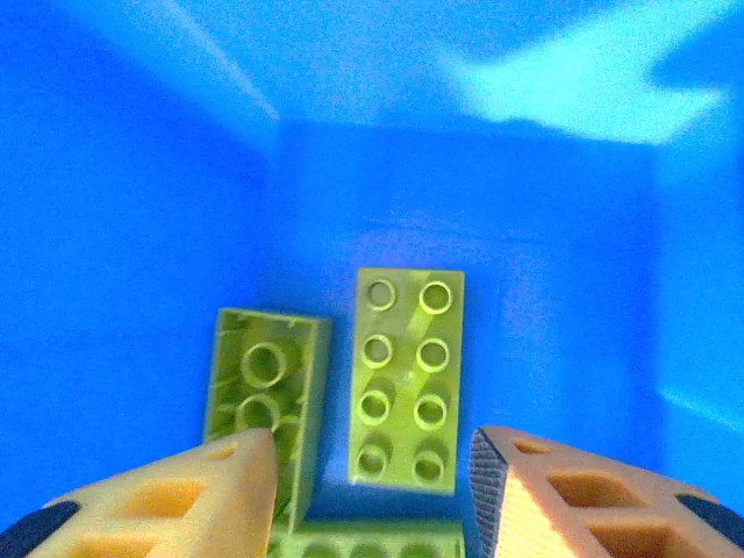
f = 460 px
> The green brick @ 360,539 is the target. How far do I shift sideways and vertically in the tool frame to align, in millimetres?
3 left and 58 down
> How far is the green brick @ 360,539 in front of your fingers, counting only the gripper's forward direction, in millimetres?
21
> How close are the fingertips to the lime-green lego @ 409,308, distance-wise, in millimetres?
54
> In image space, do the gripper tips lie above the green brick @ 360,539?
yes
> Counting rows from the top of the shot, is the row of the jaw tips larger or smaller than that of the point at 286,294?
larger
